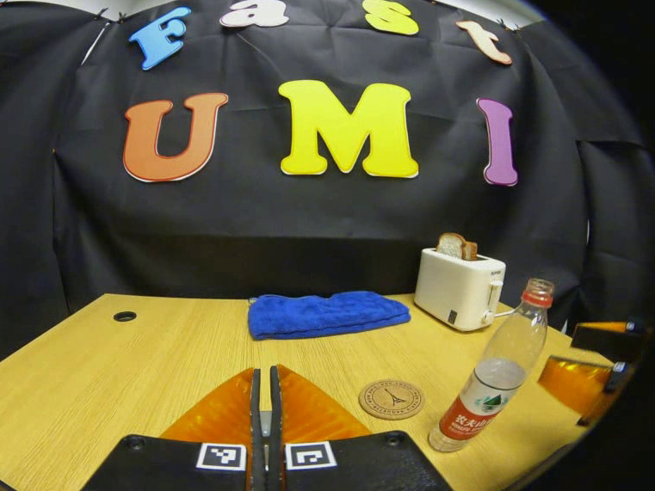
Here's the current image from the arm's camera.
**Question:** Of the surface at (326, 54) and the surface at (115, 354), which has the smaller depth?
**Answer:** surface at (115, 354)

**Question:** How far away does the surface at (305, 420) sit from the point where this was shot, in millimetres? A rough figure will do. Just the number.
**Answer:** 89

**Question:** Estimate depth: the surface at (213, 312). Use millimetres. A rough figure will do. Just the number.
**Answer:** 547

